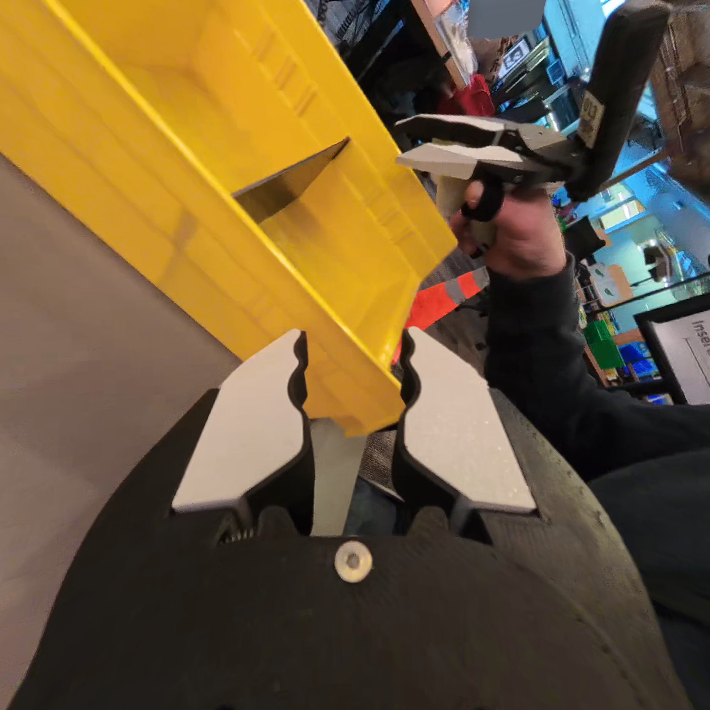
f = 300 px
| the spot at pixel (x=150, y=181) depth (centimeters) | 12.0 |
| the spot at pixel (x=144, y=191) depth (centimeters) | 12.5 |
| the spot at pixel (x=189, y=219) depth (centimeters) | 12.7 |
